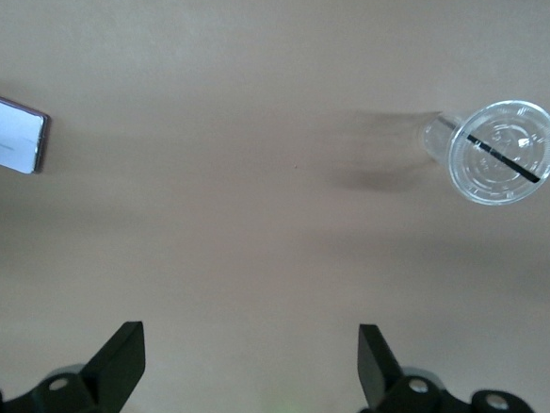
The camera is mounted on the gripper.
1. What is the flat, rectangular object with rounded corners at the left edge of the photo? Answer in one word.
Phone
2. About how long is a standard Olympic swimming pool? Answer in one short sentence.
An Olympic swimming pool is 50 metres long.
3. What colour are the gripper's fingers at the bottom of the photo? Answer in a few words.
Black
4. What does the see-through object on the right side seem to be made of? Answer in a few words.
Clear plastic
5. What is the depth value of the phone seen at x=14, y=134 in cm? Just the number.
48.3
